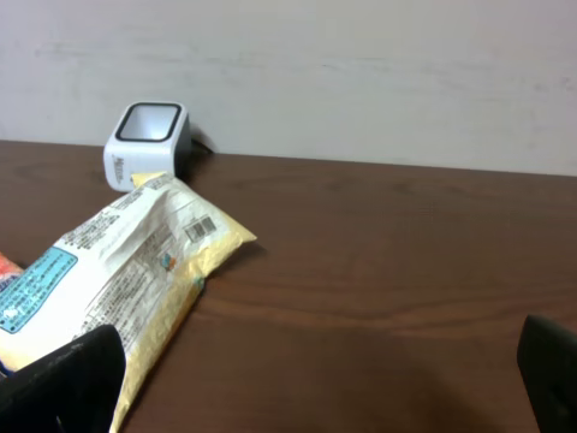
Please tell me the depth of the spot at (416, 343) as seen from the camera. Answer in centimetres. around 30.1 centimeters
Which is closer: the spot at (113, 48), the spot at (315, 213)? the spot at (315, 213)
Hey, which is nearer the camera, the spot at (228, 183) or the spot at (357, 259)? the spot at (357, 259)
